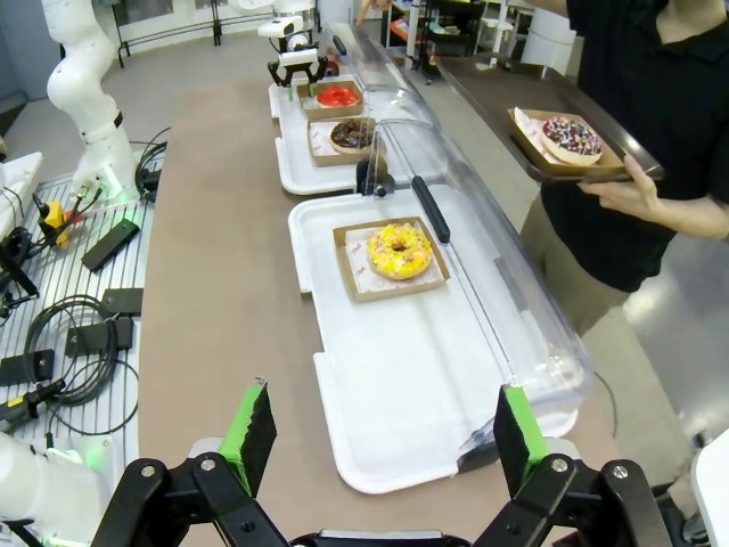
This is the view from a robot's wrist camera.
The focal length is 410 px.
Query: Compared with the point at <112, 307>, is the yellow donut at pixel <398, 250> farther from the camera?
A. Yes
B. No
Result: B.
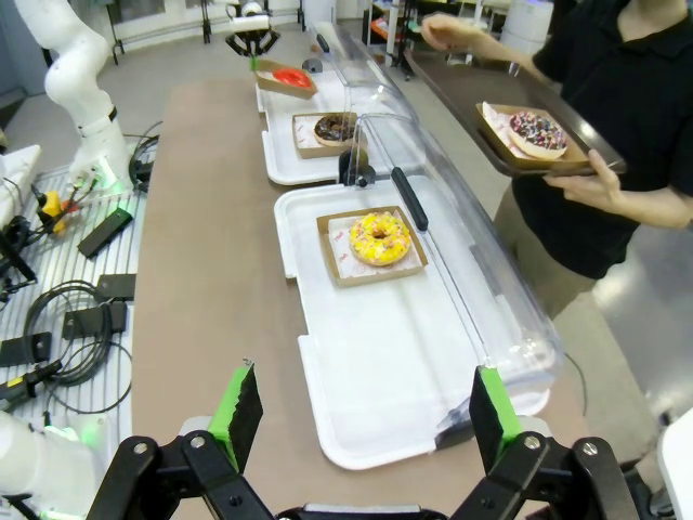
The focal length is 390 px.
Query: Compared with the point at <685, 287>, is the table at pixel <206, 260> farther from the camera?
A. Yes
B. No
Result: B.
